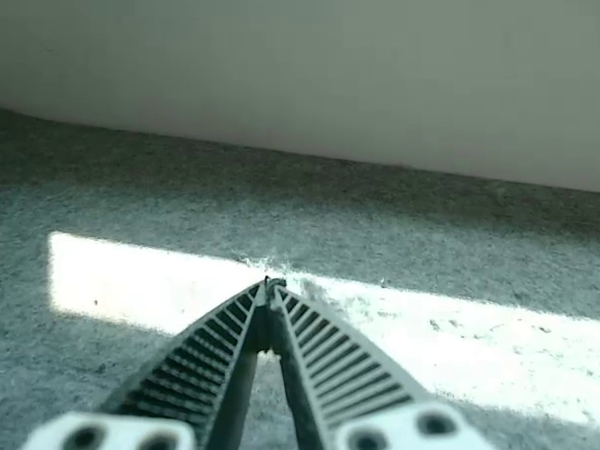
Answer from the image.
Query: I'd like to know the distance between the spot at pixel <313, 104> and the carpet near <296, 213>. Reply in plain English.
Result: The carpet near <296, 213> lies at a distance from the spot at pixel <313, 104> of about 13.0 cm.
Query: Which would the camera see as farther away: the spot at pixel <312, 114> or the carpet near <296, 213>? Reply in plain English.
Result: Measured from the camera, the farther of the spot at pixel <312, 114> and the carpet near <296, 213> is the spot at pixel <312, 114>.
Query: Which has the larger depth value, the spot at pixel <437, 437> or the spot at pixel <313, 104>? Reply in plain English.
Result: Seen from the camera, of the spot at pixel <437, 437> and the spot at pixel <313, 104> the further one is the spot at pixel <313, 104>.
Query: How much distance separates the camera from the spot at pixel <208, 12>? Reply in plain English.
Result: The spot at pixel <208, 12> is at a depth of 41.4 cm.
Query: Tell me the distance from the viewpoint to the spot at pixel <424, 224>. Reply in plain English.
Result: Looking through the camera, the spot at pixel <424, 224> is about 38.2 cm away.
Query: Please determine how far apart the spot at pixel <208, 12> and the spot at pixel <155, 57> are. Reply in plain English.
Result: Between the spot at pixel <208, 12> and the spot at pixel <155, 57>, the distance is 7.4 cm.
